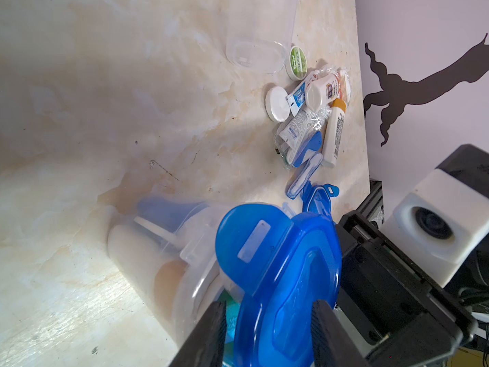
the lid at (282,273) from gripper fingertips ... 2 cm
